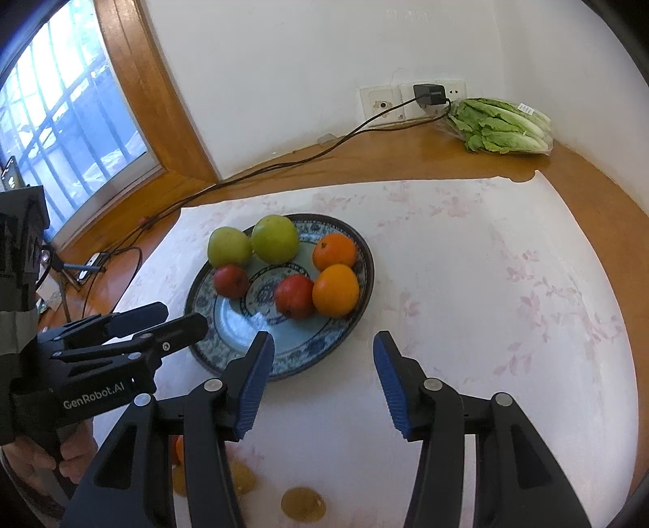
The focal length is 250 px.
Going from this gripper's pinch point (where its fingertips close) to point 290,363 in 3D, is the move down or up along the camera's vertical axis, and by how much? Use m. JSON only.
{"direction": "down", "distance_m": 0.025}

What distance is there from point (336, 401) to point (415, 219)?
18.6 centimetres

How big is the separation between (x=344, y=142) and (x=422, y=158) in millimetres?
172

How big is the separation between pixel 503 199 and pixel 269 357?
284 mm

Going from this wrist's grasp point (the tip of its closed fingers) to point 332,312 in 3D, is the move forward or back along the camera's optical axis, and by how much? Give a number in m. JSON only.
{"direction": "forward", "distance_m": 0.038}

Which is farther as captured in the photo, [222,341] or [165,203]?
[165,203]

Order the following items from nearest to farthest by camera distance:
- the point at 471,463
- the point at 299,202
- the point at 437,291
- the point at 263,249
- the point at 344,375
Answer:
1. the point at 471,463
2. the point at 344,375
3. the point at 437,291
4. the point at 263,249
5. the point at 299,202

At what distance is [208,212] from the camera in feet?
1.237

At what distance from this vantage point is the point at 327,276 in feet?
0.557

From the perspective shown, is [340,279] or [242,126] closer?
[340,279]

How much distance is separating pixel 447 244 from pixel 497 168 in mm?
205

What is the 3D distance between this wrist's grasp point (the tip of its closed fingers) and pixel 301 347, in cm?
5.0

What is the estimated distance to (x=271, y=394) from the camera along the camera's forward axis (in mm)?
159

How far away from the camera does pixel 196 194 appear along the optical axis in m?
0.461

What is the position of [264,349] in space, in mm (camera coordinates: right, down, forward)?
(-27, 33, 104)

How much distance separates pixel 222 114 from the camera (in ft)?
1.248

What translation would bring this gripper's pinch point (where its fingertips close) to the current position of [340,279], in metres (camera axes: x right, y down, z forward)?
(0.009, -0.033, 0.037)

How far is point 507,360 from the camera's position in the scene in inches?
5.00

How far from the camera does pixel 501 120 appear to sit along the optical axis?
283mm

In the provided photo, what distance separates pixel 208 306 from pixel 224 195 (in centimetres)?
27.4

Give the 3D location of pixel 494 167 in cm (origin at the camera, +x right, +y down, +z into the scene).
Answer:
(24.8, -15.5, 28.2)

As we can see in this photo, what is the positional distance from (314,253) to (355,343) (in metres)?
0.077

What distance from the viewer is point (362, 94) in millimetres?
405

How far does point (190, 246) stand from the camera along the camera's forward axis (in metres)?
0.315

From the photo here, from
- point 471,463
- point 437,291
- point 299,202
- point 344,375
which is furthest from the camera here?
point 299,202

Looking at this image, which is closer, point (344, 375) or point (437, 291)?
point (344, 375)

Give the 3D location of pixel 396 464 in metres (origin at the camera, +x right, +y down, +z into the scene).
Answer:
(0.041, 0.111, 0.110)
